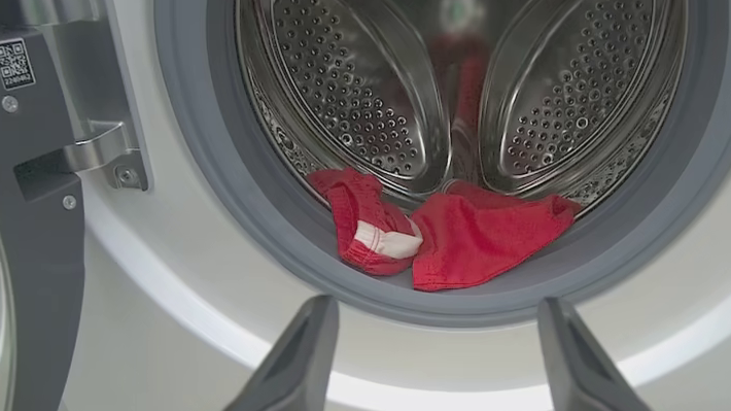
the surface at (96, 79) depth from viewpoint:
31 centimeters
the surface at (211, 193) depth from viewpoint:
35 centimeters
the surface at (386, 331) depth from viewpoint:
36 centimeters
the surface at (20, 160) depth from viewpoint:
27 centimeters
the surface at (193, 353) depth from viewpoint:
39 centimeters
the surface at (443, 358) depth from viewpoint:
36 centimeters
